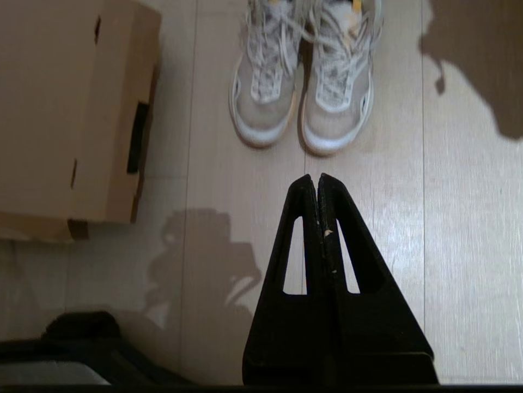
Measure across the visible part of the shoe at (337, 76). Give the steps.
True span ≈ 10.2 cm
Opposite edges: (310, 74), (372, 79)
Apparent span = √((372 − 310)² + (79 − 74)²) = 62 px
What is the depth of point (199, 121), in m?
0.624
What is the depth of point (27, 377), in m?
0.345
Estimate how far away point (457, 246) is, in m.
0.590
